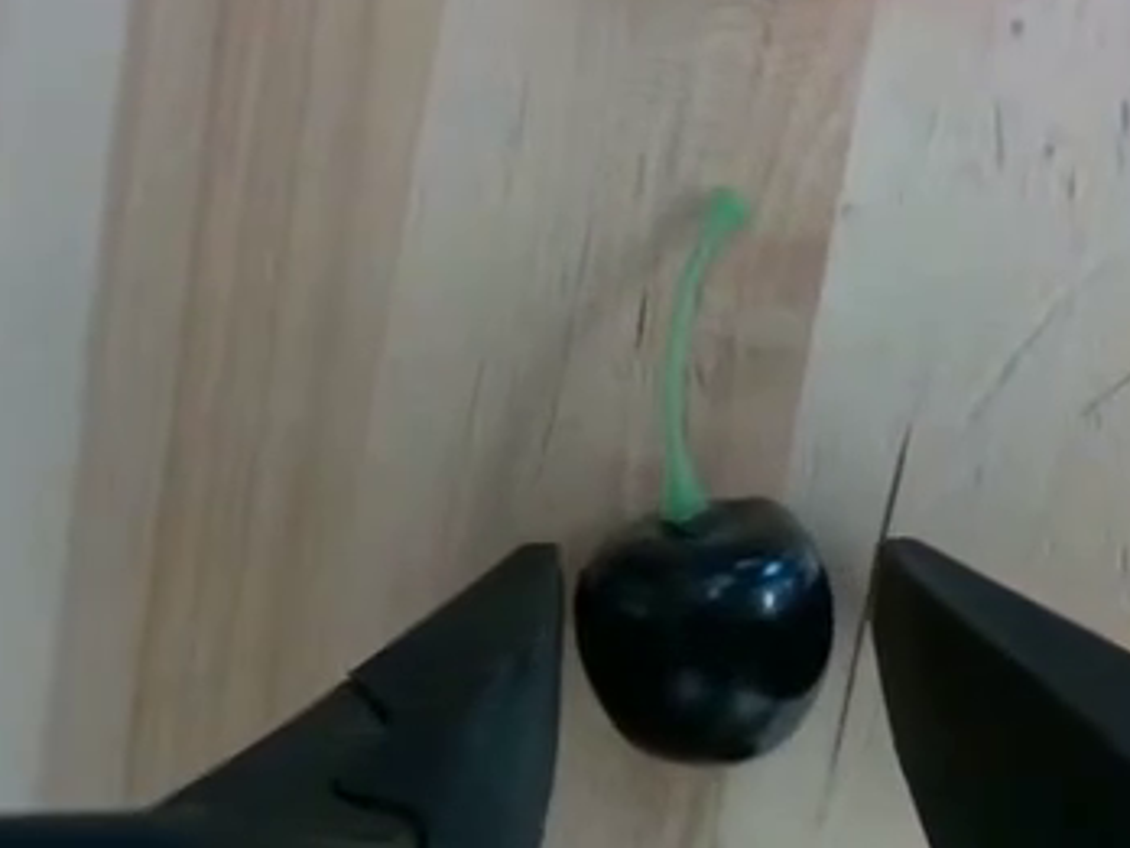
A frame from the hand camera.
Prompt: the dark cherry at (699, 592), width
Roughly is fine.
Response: 2 centimeters

